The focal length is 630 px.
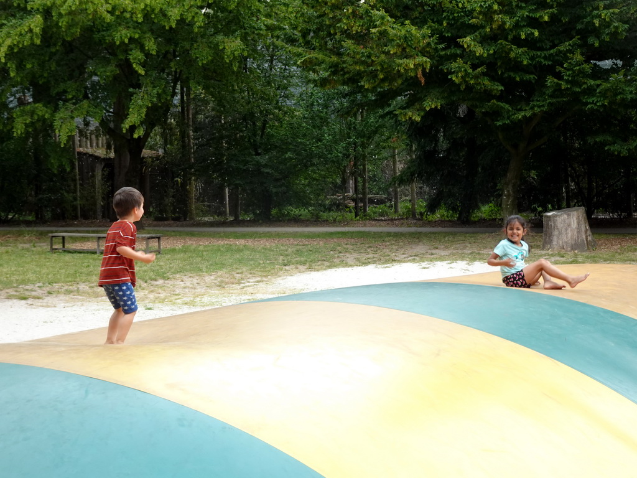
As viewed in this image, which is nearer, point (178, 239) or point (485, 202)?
point (178, 239)

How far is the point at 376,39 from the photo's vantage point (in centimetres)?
1312

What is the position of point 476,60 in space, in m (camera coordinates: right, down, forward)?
(3.34, -3.77, 13.41)

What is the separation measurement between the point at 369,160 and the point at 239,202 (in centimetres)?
543

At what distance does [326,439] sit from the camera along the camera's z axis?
5.70ft

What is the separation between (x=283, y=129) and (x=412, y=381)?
22.4 metres

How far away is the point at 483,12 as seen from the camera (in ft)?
42.5

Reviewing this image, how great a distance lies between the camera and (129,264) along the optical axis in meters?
3.93

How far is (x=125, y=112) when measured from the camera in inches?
781

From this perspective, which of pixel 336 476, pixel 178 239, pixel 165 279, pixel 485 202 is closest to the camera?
pixel 336 476

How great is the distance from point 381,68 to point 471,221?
9.97 m

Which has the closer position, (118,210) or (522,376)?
(522,376)

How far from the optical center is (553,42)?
14.2m

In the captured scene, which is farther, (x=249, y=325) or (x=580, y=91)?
(x=580, y=91)

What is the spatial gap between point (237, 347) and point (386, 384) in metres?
0.55

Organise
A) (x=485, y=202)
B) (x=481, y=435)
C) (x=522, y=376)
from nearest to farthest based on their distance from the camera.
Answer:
(x=481, y=435) < (x=522, y=376) < (x=485, y=202)

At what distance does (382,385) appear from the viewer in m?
2.03

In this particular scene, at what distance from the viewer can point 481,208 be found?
23422 millimetres

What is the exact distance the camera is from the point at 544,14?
509 inches

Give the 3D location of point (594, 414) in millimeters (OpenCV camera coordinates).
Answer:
(1022, 649, 2348)

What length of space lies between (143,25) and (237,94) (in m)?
5.35

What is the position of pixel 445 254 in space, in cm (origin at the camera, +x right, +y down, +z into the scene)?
(255, 32, 1276)

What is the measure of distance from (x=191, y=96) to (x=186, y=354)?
2502cm
